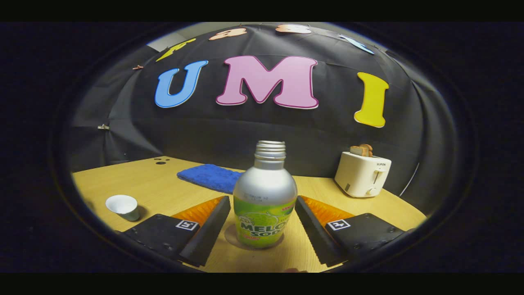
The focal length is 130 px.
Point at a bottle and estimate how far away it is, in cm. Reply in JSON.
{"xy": [264, 191], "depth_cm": 11.7}
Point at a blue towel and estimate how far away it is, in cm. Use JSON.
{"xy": [210, 176], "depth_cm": 37.4}
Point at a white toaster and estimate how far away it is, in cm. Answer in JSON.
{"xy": [361, 176], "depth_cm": 30.4}
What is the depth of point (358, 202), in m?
0.285
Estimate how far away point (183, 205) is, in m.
0.237
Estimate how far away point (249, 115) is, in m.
0.506
